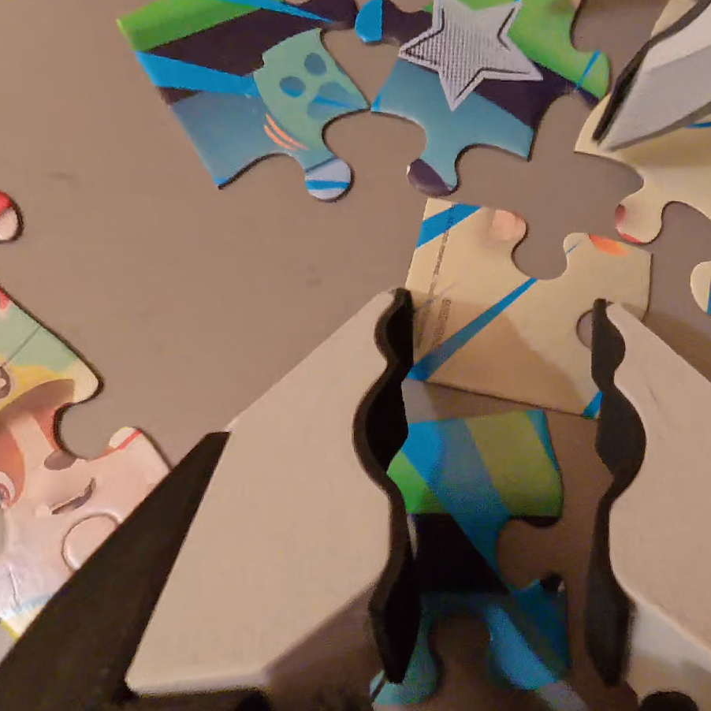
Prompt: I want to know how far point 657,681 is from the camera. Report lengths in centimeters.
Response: 6.5 cm.

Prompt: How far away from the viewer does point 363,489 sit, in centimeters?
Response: 8.6 cm.

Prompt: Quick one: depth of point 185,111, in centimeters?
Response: 18.2 cm.

